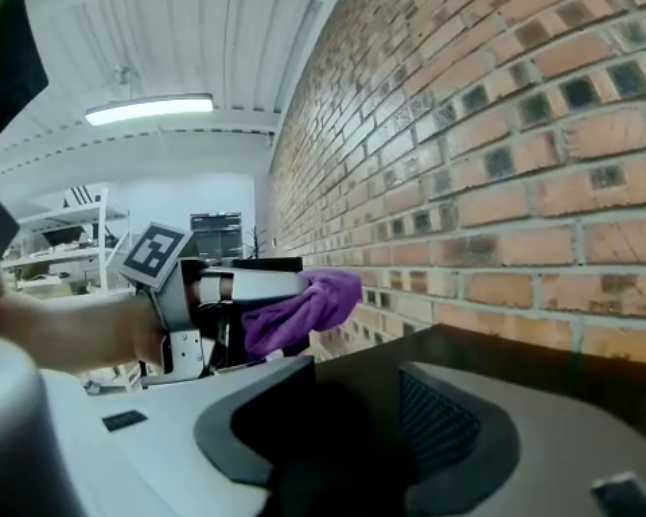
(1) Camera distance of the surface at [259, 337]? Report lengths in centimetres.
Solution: Around 18.4 cm.
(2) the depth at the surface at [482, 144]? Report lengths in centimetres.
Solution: Around 23.0 cm.
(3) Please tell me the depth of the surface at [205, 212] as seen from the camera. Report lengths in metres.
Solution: Around 3.553 m.
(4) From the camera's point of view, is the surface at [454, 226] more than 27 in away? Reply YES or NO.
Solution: NO.
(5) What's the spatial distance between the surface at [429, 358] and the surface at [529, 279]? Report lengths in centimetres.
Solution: Around 17.4 cm.
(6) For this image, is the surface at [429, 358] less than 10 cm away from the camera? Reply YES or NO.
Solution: NO.
